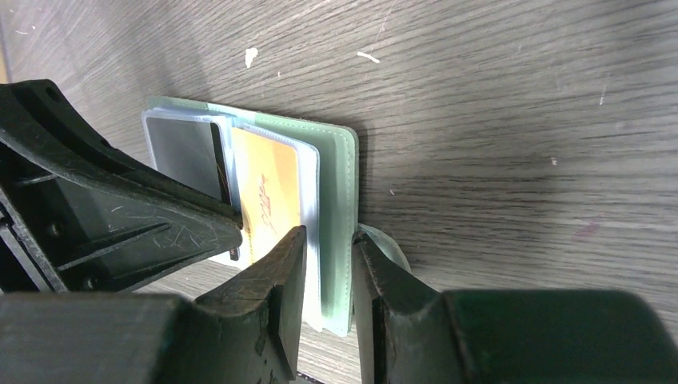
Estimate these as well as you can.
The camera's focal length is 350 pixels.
What's the z-distance of point [647, 200] from the camera?
89 millimeters
What's the z-distance of point [643, 33] from the camera?
80 millimeters
What's the z-distance of point [342, 288] from the camera?
163 millimeters
What's the z-distance of point [448, 60] from the camera?
109 millimeters
What's the z-distance of point [174, 320] from the camera?
36 millimeters
What's the z-distance of point [170, 226] from the camera?
168 millimeters
camera to point [554, 59] distance pls
92 millimeters
